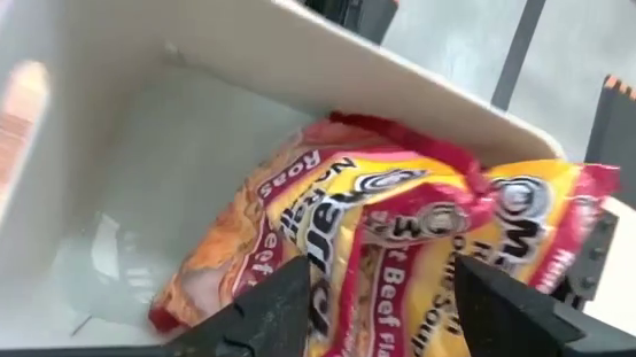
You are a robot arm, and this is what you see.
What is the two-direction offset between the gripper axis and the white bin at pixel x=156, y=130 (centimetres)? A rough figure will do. The sideways and vertical offset from the gripper's axis to the white bin at pixel x=156, y=130 is 10 cm to the left and 3 cm up.
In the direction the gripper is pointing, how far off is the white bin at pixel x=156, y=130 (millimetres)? To be level with the white bin at pixel x=156, y=130, the gripper must still advance 77 mm.
